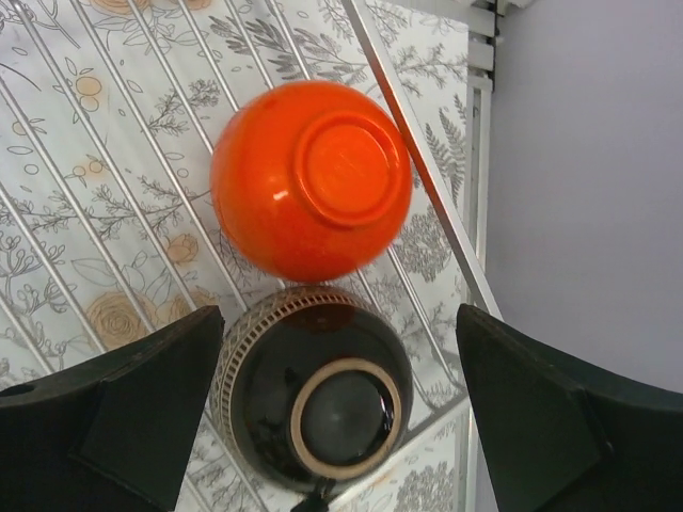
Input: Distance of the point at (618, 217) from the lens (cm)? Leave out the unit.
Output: 27.3
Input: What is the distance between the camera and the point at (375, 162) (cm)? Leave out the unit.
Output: 18.8
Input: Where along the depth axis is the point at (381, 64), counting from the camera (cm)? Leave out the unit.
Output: 20.0
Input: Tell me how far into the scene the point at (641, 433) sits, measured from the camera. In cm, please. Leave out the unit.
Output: 5.7
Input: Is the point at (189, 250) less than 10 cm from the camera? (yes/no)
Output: No
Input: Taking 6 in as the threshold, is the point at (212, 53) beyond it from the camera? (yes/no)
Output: Yes
